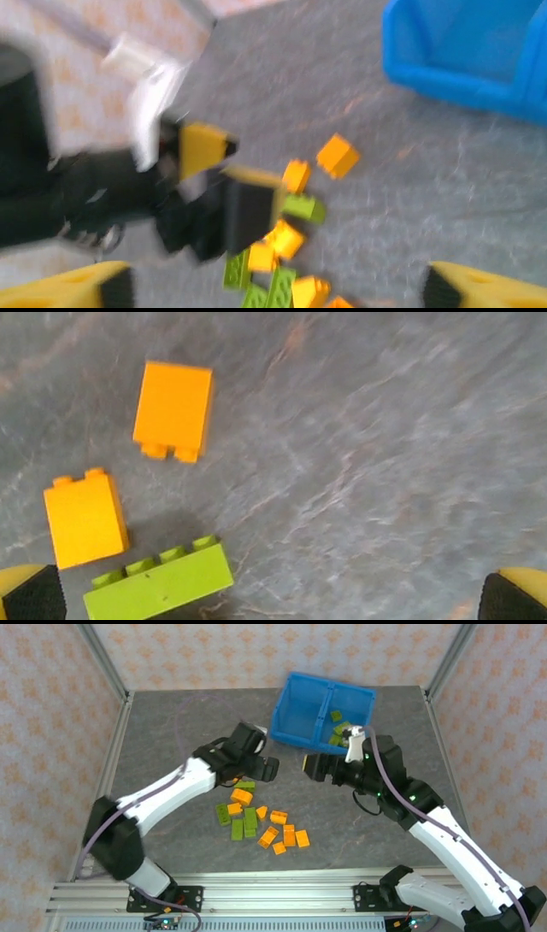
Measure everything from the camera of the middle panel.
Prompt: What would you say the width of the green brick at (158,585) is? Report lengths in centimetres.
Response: Around 2.6 centimetres.

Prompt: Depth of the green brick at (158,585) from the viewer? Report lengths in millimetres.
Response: Around 207 millimetres.

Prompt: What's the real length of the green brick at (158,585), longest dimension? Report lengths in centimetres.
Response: Around 6.3 centimetres.

